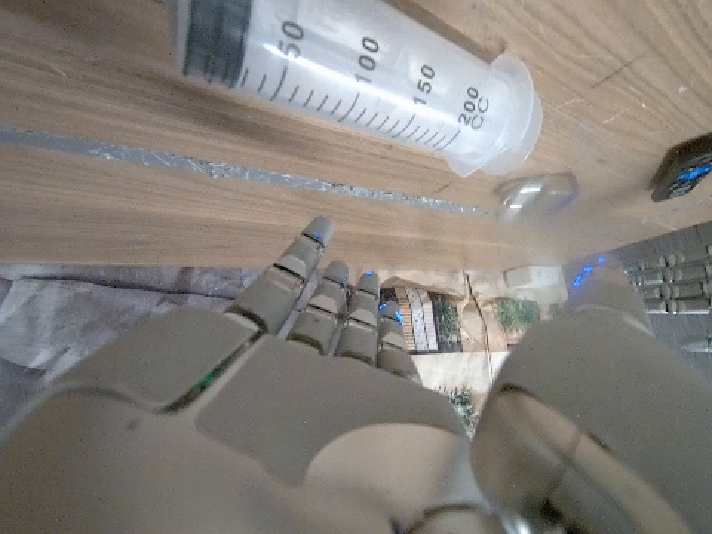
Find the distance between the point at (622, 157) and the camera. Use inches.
about 12.7in
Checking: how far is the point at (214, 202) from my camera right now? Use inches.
about 12.4in
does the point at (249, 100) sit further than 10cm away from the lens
yes
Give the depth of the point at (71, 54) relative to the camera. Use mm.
about 166mm
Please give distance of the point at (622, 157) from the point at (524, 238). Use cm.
about 25.2cm
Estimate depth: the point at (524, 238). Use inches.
about 22.3in
